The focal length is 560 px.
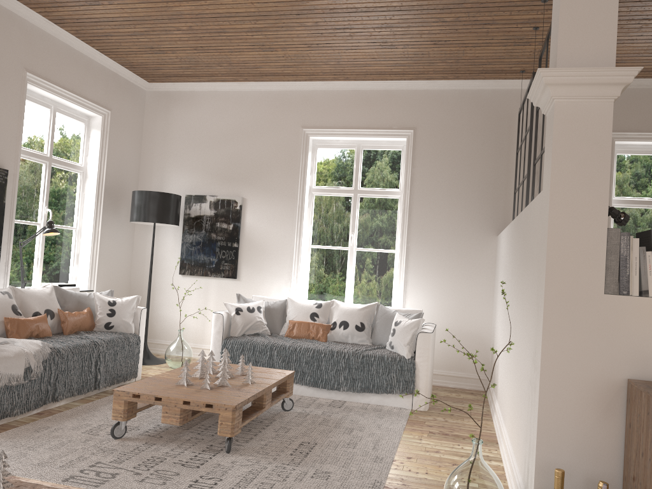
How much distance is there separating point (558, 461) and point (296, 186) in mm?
4308

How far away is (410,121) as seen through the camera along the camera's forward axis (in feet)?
19.3

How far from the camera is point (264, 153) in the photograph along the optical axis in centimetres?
624

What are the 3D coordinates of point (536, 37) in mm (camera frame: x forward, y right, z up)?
(4601, 1715, 1684)

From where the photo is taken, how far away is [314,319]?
5.23 meters

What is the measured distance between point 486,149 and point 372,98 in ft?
4.28

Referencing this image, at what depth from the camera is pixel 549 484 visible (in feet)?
7.59

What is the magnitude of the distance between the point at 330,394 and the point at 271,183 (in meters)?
2.49

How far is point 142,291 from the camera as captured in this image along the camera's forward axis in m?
6.49

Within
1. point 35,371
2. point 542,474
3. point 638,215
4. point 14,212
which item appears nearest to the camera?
point 542,474

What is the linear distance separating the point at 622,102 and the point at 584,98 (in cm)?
363

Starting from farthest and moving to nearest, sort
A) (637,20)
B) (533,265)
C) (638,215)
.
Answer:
(638,215) > (637,20) > (533,265)

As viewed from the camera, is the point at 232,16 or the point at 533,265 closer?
the point at 533,265

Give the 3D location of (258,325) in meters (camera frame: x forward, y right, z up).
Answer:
(5.20, -0.62, -0.74)

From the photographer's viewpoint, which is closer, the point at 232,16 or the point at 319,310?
the point at 232,16

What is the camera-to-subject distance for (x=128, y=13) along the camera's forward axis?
4.67 meters

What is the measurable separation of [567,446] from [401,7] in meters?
3.27

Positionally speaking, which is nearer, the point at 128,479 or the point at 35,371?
the point at 128,479

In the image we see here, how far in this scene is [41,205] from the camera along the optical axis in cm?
535

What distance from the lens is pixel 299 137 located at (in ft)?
20.2

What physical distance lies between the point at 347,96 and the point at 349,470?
4087 mm

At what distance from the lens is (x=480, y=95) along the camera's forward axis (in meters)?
5.74

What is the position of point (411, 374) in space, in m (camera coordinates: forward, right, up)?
(4.59, 0.70, -1.05)
